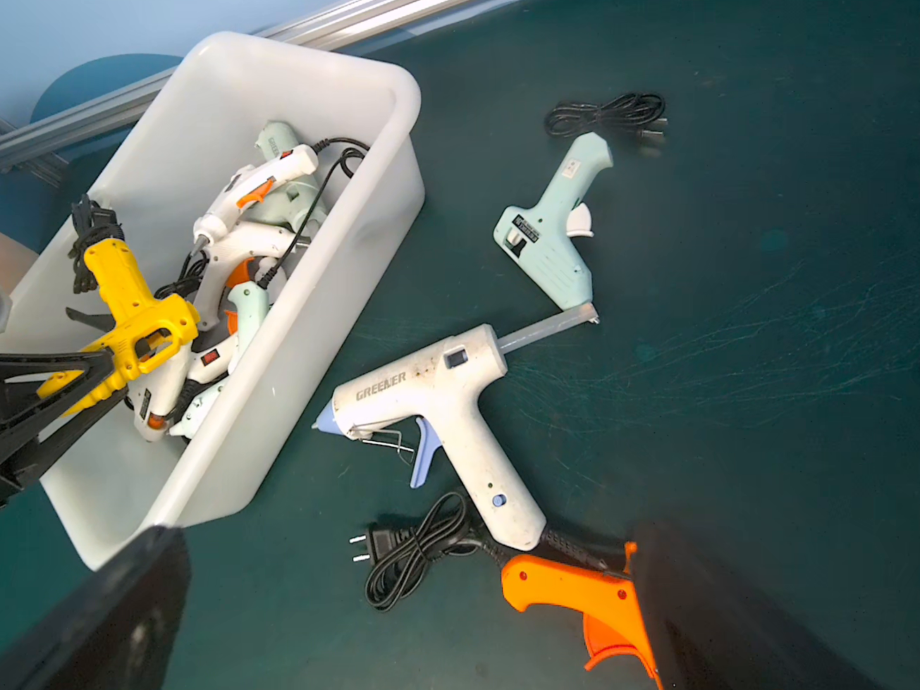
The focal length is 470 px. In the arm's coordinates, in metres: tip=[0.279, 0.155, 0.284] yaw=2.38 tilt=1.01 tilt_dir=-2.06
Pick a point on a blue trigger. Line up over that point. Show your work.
Blue trigger: at (430, 441)
Going straight down, the gripper lands at: (556, 559)
Gap right in the image: about -0.083 m
Gap up in the image: about 0.076 m
Image right, in the arm's axes = (cos(yaw), sin(yaw)) = (cos(2.38), sin(2.38)) = (-0.724, 0.690)
Image up, in the arm's axes = (-sin(yaw), cos(yaw)) = (-0.690, -0.724)
Move = gap right * image right + gap up * image up = -0.083 * (-0.724, 0.690) + 0.076 * (-0.690, -0.724) = (0.008, -0.112) m
Goal = tip + move = (0.279, 0.155) + (0.008, -0.112) = (0.287, 0.043) m
Length of the move = sqrt(0.008^2 + (-0.112)^2) = 0.112 m
Lined up before the move (within 0.02 m)? 0.112 >= 0.02, so no
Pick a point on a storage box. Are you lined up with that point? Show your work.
Storage box: at (120, 485)
Going straight down, the gripper lands at: (556, 559)
Gap right in the image: about -0.305 m
Gap up in the image: about 0.043 m
Image right, in the arm's axes = (cos(yaw), sin(yaw)) = (cos(2.38), sin(2.38)) = (-0.724, 0.690)
Image up, in the arm's axes = (-sin(yaw), cos(yaw)) = (-0.690, -0.724)
Move = gap right * image right + gap up * image up = -0.305 * (-0.724, 0.690) + 0.043 * (-0.690, -0.724) = (0.191, -0.242) m
Goal = tip + move = (0.279, 0.155) + (0.191, -0.242) = (0.470, -0.087) m
Length of the move = sqrt(0.191^2 + (-0.242)^2) = 0.308 m
Lined up (within 0.02 m)? 0.308 >= 0.02, so no
